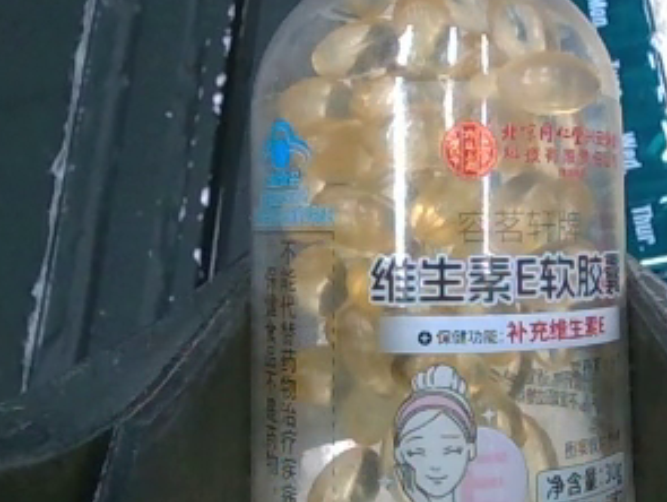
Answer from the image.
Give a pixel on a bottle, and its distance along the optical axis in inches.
(x=439, y=263), 3.9 inches
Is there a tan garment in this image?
no
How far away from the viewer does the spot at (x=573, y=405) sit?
4.0 inches
